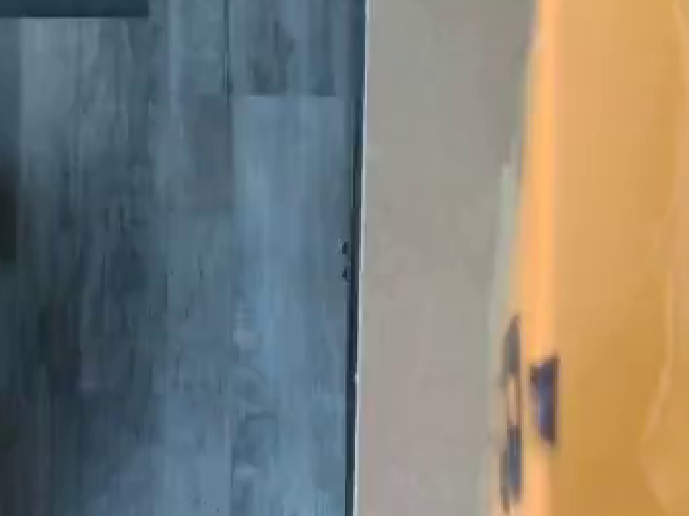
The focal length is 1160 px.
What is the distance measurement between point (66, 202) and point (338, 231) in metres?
0.223

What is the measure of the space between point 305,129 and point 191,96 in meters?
0.098

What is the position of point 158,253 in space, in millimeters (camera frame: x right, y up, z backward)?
(-153, 4, -975)

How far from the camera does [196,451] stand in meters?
0.955

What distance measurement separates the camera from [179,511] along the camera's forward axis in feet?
3.116

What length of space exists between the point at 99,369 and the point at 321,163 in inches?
9.73

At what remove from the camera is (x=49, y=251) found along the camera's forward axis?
0.979 meters

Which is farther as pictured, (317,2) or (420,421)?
(317,2)

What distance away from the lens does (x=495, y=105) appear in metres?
0.253

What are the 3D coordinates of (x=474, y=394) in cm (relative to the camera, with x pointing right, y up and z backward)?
(2.8, -2.9, -24.7)

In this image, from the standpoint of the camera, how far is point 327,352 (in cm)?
96.1

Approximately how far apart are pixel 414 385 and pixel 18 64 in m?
0.820

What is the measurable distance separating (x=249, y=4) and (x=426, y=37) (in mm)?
763

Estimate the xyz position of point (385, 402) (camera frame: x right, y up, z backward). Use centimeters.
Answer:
(0.9, -3.1, -24.8)

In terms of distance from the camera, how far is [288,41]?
0.992 metres

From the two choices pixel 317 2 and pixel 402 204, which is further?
pixel 317 2

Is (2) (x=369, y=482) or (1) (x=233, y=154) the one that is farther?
(1) (x=233, y=154)

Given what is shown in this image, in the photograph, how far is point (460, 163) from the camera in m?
0.252

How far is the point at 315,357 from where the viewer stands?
961mm

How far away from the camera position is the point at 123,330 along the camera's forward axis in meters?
0.969

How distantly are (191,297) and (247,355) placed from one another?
0.067 metres
